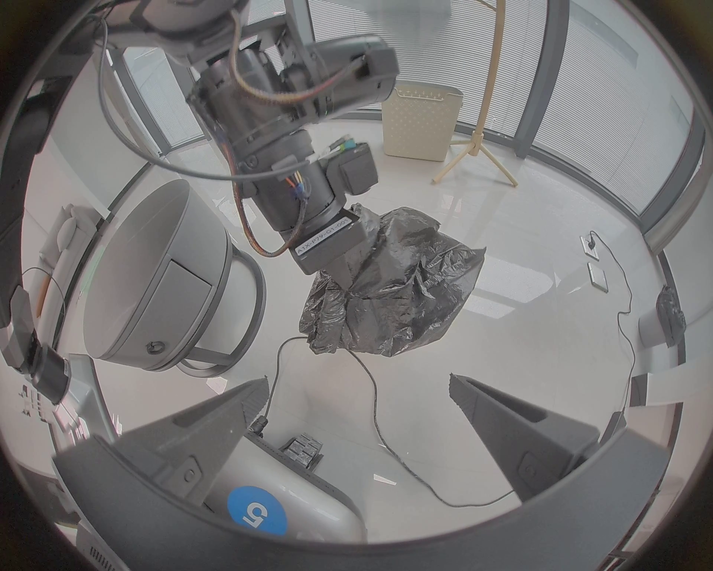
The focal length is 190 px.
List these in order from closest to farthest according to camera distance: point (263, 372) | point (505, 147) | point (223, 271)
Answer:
1. point (223, 271)
2. point (263, 372)
3. point (505, 147)

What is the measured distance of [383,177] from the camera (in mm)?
818

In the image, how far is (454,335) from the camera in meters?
0.48

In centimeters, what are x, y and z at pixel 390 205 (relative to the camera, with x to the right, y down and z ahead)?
(13.4, -31.2, 72.0)

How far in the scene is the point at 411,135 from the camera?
0.75m

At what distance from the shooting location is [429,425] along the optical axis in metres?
0.39

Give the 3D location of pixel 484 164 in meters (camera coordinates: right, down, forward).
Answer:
(0.688, -0.648, 0.818)

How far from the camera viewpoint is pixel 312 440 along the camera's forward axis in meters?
0.34

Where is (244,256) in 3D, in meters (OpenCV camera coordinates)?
(-0.420, -0.104, 0.652)

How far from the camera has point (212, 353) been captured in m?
0.42

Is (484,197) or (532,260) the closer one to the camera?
(532,260)

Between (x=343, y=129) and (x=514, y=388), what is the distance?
159.2 centimetres

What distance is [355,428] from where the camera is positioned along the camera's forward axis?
1.323 feet

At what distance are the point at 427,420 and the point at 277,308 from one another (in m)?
0.52

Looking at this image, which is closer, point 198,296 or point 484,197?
point 198,296

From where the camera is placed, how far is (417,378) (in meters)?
0.44

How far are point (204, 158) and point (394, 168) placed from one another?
1.76 metres

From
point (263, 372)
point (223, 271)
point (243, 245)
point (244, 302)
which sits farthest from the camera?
point (243, 245)

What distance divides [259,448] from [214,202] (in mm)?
1172

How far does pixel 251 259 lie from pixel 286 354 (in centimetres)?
37.0

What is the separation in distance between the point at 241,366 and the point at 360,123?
5.130 ft

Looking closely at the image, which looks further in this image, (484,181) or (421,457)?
(484,181)

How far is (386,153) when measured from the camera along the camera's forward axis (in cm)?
87.2
